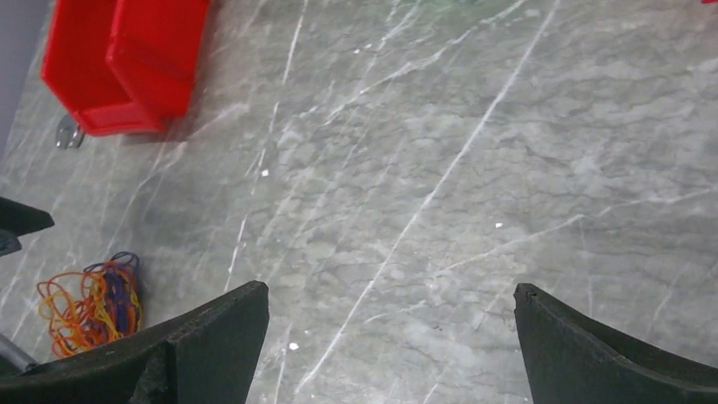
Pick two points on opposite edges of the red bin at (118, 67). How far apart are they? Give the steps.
True span ≈ 13.7 cm
Edge pixels: (42, 67), (194, 67)
Apparent span = 194 - 42 = 152 px
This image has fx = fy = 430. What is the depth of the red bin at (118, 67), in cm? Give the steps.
Depth = focal length * true span / apparent span = 430 * 13.7 / 152 = 38.8 cm
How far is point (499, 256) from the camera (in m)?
0.256
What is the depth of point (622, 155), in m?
0.233
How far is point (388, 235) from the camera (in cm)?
29.3
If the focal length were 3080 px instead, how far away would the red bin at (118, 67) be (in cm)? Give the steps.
Depth = focal length * true span / apparent span = 3080 * 13.7 / 152 = 277.6 cm
